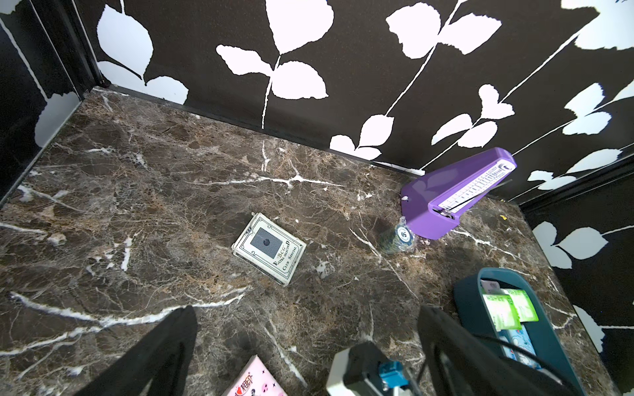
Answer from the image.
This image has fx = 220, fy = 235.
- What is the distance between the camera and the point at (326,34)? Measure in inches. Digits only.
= 13.6
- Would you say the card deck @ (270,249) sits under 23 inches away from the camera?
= Yep
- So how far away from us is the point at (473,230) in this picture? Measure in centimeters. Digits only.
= 56.7
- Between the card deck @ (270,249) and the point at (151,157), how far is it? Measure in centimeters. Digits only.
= 22.9
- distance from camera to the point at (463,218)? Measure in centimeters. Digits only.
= 57.7
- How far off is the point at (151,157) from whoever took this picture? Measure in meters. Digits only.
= 0.345
